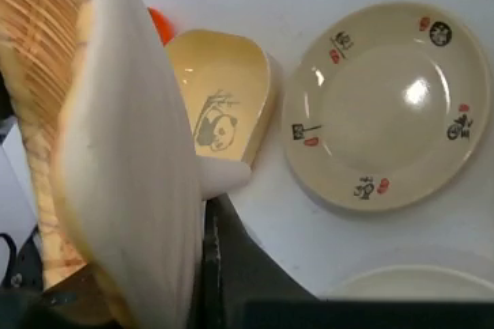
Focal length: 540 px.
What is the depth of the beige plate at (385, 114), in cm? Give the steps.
Physical size ≈ 14.9 cm
Edges: (328, 202), (443, 12)
Size in pixels = √((443 − 328)² + (202 − 12)²) = 222 px
Depth = focal length × physical size ÷ size in pixels = 540 × 14.9 ÷ 222 = 36.2 cm
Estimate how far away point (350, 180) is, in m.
0.377
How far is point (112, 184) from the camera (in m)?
0.068
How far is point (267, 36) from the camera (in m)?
0.470
